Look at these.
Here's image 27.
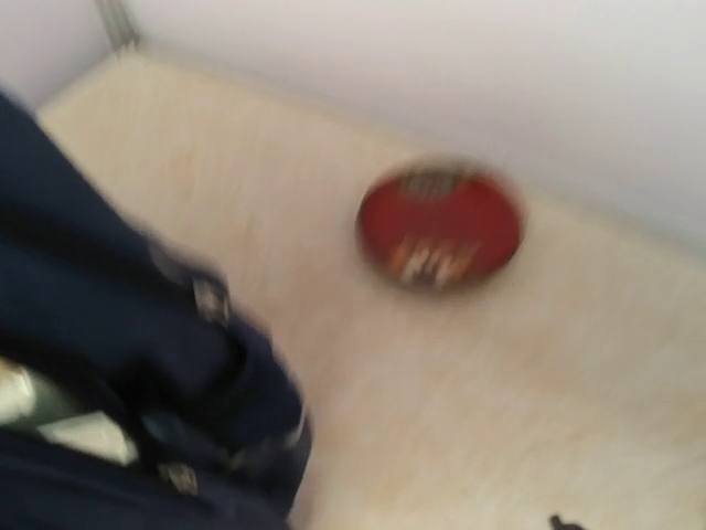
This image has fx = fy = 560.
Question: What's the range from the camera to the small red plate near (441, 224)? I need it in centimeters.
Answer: 55.6 centimeters

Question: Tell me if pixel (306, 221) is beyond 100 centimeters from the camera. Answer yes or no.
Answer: no

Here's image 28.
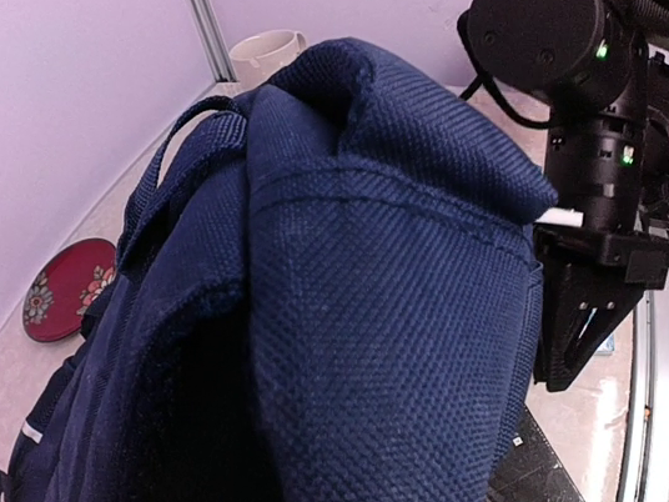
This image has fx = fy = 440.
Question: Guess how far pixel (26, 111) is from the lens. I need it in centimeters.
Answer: 49.1 centimeters

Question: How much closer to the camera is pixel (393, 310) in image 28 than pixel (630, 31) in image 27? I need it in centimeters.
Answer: 36.9 centimeters

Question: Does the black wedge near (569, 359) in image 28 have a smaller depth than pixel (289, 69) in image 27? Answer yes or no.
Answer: yes

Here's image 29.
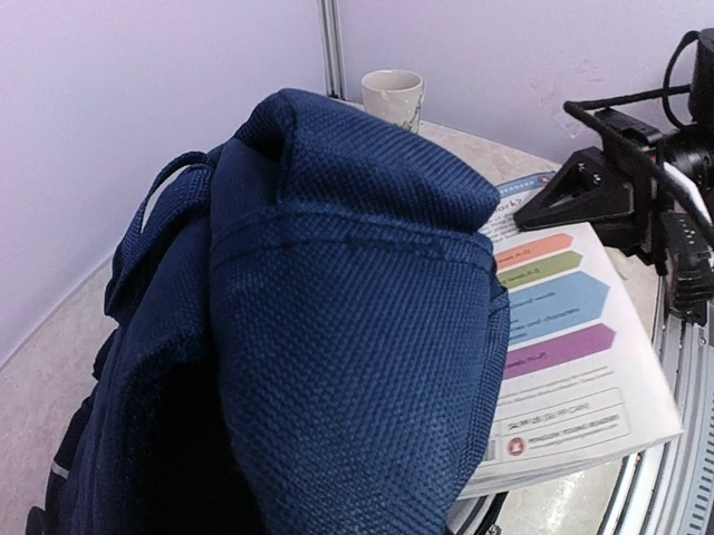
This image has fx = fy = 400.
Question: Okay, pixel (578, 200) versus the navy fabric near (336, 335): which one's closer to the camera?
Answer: the navy fabric near (336, 335)

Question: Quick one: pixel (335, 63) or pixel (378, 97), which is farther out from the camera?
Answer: pixel (335, 63)

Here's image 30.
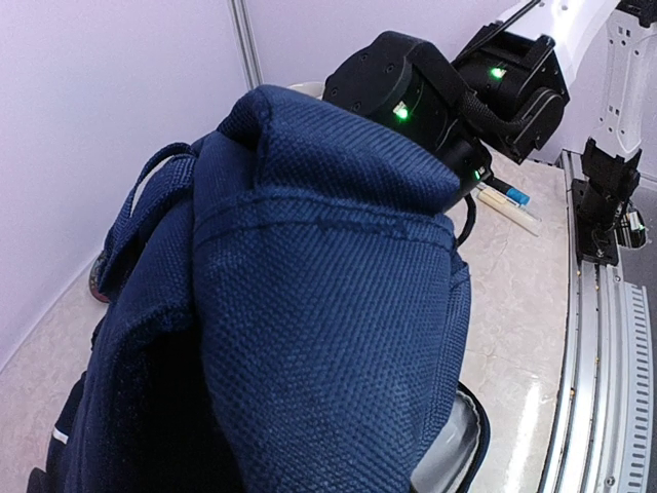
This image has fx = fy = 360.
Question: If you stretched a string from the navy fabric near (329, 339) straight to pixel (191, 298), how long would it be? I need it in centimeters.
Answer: 2.3 centimeters

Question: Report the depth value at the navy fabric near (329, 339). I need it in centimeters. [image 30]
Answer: 5.1 centimeters

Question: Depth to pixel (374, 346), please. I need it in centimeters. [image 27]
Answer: 48.6 centimeters

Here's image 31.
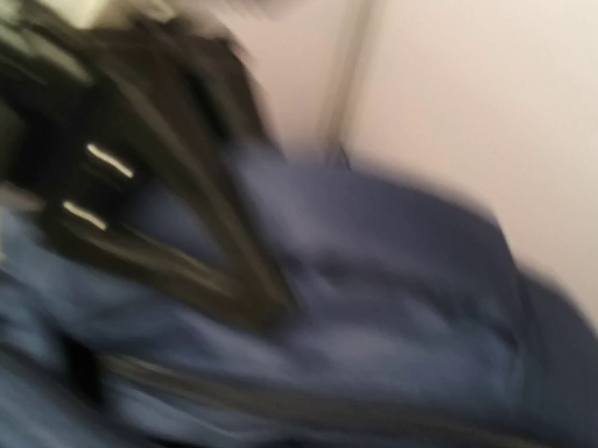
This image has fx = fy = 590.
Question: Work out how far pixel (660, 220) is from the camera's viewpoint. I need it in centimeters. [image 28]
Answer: 36.8 centimeters

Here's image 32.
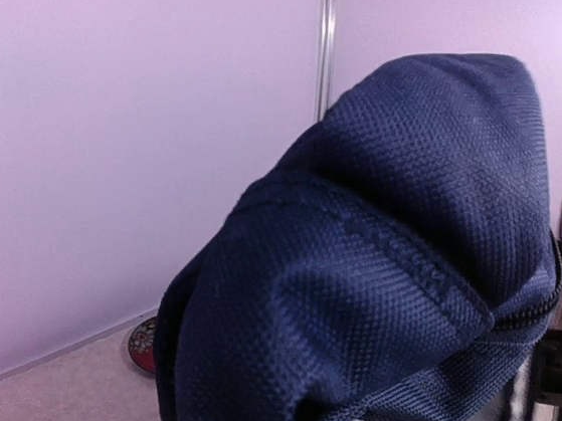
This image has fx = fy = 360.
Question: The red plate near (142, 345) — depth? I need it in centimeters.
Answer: 53.5 centimeters

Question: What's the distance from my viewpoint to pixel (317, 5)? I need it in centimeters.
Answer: 78.7 centimeters

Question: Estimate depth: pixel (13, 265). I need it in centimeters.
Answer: 42.6 centimeters

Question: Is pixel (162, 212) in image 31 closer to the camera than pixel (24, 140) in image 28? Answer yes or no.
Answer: yes

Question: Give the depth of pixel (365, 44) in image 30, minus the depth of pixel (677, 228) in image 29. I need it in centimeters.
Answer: 51.2 centimeters

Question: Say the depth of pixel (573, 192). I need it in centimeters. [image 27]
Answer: 58.4 centimeters

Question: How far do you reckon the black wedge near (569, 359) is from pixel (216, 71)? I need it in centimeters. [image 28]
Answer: 85.1 centimeters

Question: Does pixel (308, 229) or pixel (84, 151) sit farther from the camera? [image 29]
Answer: pixel (84, 151)

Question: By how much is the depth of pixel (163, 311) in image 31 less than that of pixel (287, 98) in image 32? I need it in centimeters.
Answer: 62.4 centimeters

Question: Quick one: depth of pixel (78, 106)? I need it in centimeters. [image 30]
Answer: 46.4 centimeters

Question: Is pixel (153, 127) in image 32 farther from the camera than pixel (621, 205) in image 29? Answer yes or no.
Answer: yes

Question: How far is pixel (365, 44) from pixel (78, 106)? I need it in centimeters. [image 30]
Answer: 56.3 centimeters

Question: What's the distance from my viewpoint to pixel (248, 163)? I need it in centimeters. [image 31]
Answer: 17.0 centimeters

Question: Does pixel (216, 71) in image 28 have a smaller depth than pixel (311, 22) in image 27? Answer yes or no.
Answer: no

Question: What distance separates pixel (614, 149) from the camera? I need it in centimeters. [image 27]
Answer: 51.8 centimeters

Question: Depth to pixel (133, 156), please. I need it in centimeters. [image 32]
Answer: 55.0 centimeters

